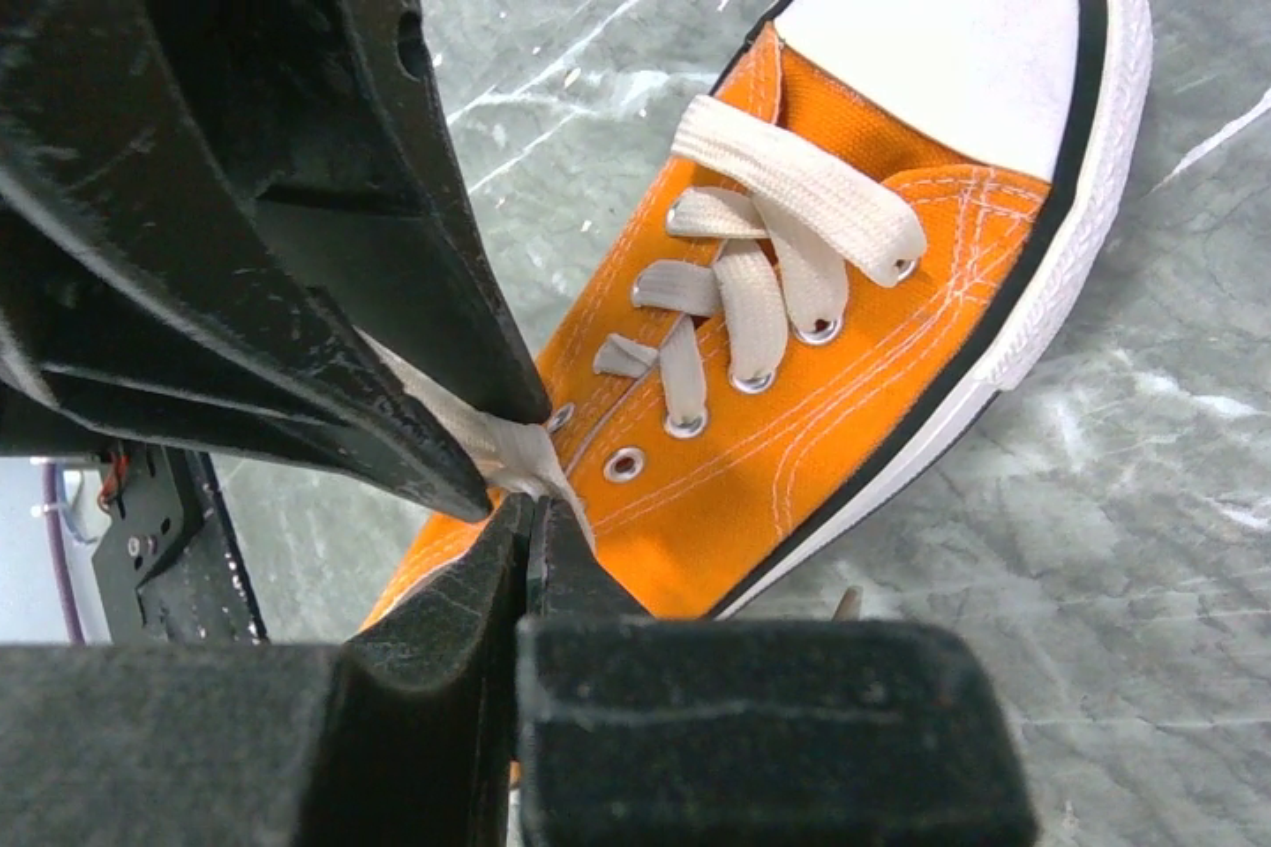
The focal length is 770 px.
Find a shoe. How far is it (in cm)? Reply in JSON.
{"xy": [834, 286], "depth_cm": 14.2}
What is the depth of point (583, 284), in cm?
23.4
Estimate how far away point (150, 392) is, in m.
0.13
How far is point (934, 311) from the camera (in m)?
0.14
